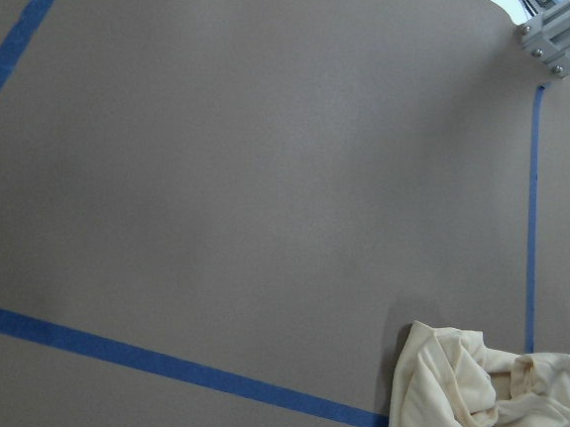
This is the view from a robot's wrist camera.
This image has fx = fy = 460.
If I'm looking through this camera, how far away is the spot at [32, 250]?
~21.4 cm.
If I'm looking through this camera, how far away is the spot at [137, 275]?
~23.3 cm.
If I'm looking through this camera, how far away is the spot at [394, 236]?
~31.8 cm.
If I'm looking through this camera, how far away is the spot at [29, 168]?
~22.2 cm.
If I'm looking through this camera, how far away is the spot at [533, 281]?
~37.7 cm.
